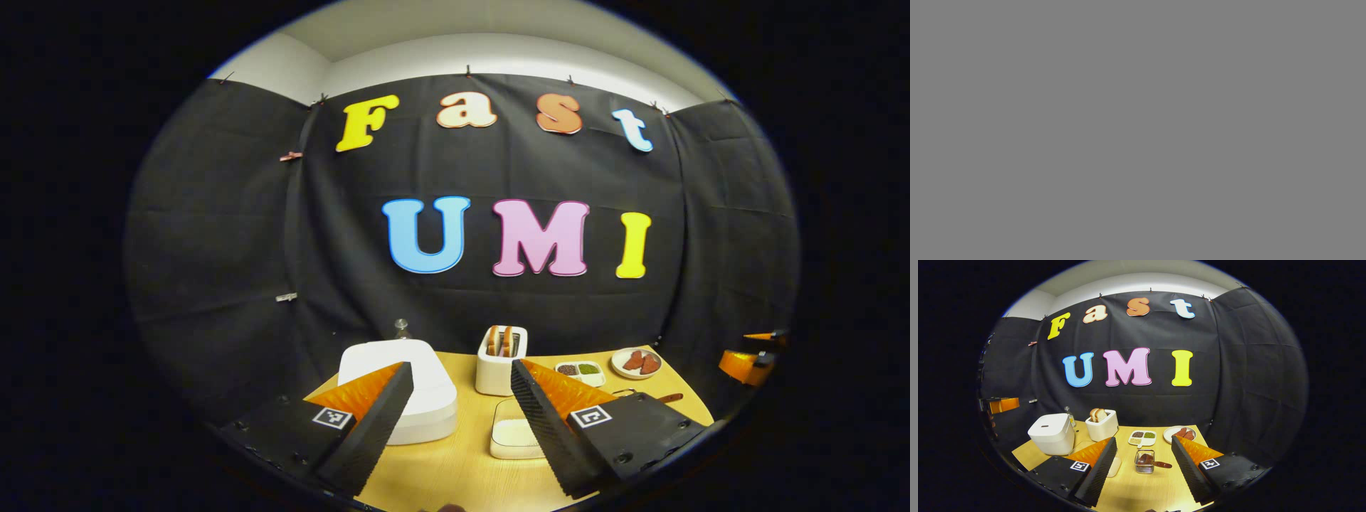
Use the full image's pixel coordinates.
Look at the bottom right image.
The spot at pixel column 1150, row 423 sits 87.2 centimeters from the camera.
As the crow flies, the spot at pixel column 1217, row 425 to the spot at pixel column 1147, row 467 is 76.5 centimeters.
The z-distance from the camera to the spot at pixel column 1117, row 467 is 35.4 centimeters.
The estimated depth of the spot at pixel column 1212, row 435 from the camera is 78.8 centimeters.
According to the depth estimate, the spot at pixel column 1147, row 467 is 31.9 centimeters from the camera.
